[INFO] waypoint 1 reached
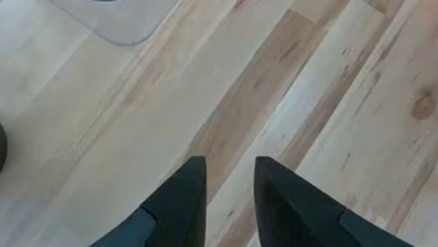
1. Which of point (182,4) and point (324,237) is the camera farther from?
point (182,4)
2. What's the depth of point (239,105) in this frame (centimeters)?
36.2
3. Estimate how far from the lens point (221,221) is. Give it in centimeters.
34.0
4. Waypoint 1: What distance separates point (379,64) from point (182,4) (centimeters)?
19.5
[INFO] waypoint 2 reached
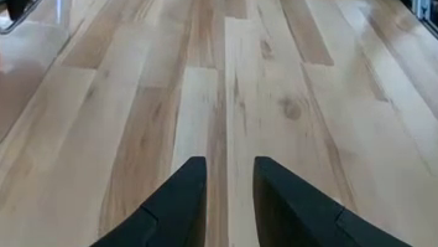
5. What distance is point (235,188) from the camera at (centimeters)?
30.8
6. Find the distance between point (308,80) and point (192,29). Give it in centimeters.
16.3
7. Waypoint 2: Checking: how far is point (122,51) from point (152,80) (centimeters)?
6.5
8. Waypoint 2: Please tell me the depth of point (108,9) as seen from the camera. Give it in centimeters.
52.1
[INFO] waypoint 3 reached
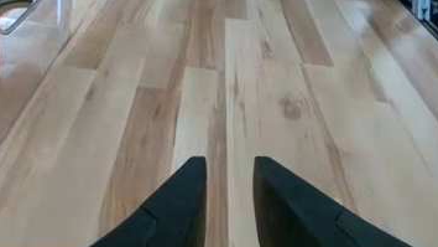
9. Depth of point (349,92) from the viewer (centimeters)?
44.5
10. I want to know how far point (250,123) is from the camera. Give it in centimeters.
37.5
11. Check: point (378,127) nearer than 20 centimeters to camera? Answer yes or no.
No
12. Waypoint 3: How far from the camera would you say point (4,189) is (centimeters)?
27.3
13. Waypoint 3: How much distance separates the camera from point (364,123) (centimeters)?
40.3
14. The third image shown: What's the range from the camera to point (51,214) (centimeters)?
26.4
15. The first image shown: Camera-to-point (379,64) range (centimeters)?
38.2
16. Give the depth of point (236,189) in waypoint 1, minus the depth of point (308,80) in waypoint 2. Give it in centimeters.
-10.6
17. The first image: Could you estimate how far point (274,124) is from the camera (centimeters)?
36.1
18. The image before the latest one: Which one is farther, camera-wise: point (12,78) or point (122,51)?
point (122,51)
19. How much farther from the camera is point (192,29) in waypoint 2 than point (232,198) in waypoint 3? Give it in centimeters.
21.0
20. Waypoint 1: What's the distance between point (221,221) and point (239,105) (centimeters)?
10.1
